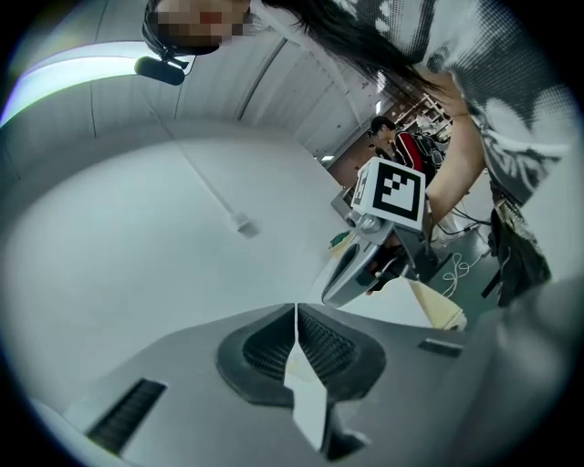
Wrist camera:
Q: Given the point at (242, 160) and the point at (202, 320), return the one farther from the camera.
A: the point at (242, 160)
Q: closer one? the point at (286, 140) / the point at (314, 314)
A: the point at (314, 314)
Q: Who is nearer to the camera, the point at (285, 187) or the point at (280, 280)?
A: the point at (280, 280)
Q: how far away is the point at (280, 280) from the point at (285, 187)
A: 33.8 inches
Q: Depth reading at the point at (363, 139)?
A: 172.7 inches
